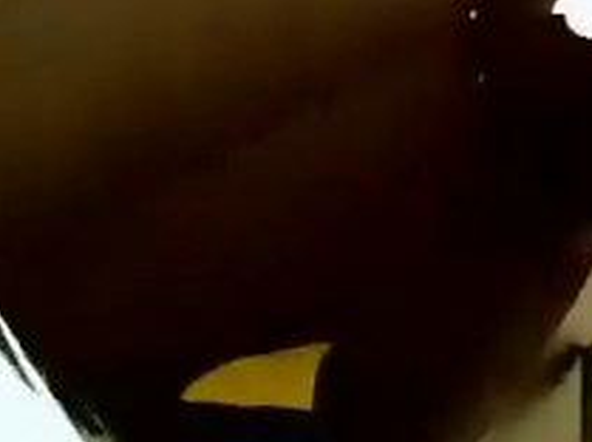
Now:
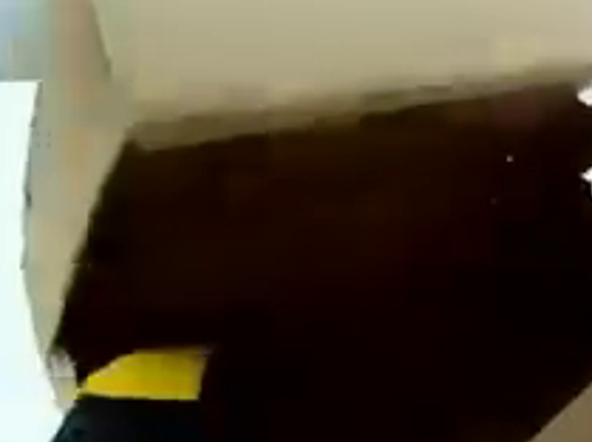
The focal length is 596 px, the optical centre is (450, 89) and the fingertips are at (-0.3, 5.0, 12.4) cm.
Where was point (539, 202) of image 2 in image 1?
[519, 55]
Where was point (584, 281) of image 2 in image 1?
[586, 122]
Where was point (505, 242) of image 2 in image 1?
[496, 105]
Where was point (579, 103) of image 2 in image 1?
out of view
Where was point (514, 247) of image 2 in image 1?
[507, 108]
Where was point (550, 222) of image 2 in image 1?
[536, 72]
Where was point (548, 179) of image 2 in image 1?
[519, 28]
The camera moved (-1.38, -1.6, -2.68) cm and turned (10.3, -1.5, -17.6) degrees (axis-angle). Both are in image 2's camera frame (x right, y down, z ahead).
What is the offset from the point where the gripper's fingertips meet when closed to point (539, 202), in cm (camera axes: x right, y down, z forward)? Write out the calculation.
Same point in image 1: (519, 55)
Lens distortion: too large to triangulate
Depth ≈ 31.0 cm
Right of the camera = (x - centre x) · depth / focal length = (539 - 450) · 31.0 / 596 = 4.6 cm
Down from the camera = (y - centre y) · depth / focal length = (202 - 89) · 31.0 / 596 = 5.9 cm
From the fingertips = (right, down, depth) - fingertips = (4.6, 5.9, 31.0) - (-0.3, 5.0, 12.4) = (4.9, 0.9, 18.6) cm
Would closing now pinch that exact spot? no
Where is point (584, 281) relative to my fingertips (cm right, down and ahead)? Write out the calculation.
Same point in image 1: (586, 122)
Lens distortion: too large to triangulate
Depth ≈ 29.3 cm
Right of the camera ≈ 7.0 cm
Down from the camera ≈ 10.0 cm
From the fingertips = (right, down, depth) - fingertips = (7.0, 10.0, 29.3) - (-0.3, 5.0, 12.4) = (7.3, 5.0, 16.9) cm
Would closing now pinch that exact spot? no
